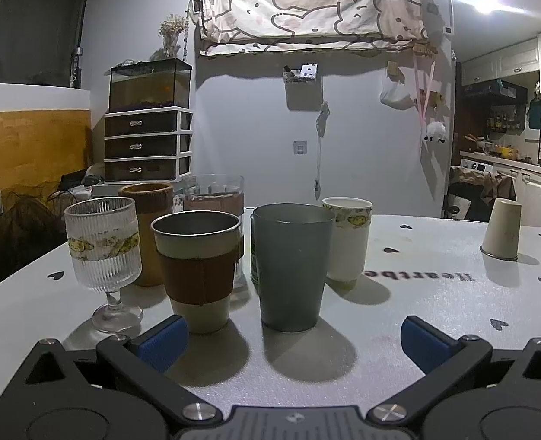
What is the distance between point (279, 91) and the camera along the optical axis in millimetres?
1243

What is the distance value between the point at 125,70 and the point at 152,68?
0.126m

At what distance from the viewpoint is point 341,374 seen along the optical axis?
0.234 m

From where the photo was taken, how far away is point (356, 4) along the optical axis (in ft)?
3.553

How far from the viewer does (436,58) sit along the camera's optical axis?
111.5 cm

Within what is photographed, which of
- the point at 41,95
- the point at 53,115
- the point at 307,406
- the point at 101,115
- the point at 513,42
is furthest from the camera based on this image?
the point at 513,42

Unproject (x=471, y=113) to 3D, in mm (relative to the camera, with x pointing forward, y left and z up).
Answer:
(2916, -2167, 1221)

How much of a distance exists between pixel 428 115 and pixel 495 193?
54.1 cm

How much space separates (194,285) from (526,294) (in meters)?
0.436

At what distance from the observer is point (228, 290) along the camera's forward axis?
0.955 ft

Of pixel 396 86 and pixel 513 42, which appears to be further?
pixel 513 42

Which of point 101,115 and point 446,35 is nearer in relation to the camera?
point 446,35

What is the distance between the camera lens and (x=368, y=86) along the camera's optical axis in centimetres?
119.6

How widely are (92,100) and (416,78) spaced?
1459 millimetres

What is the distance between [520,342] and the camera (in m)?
0.246

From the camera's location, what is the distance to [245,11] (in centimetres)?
113.7

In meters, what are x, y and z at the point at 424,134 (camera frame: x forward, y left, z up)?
(1.200, -0.630, 0.367)

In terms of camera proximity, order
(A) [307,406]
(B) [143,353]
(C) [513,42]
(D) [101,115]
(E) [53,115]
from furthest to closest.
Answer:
(C) [513,42] > (D) [101,115] > (E) [53,115] > (A) [307,406] > (B) [143,353]

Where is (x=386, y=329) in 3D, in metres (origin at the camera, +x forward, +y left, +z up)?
(0.295, -0.115, -0.108)

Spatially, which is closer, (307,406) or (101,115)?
(307,406)

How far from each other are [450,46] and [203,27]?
1043 mm

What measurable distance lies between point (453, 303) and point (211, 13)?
1334 mm

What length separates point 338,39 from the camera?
1127mm
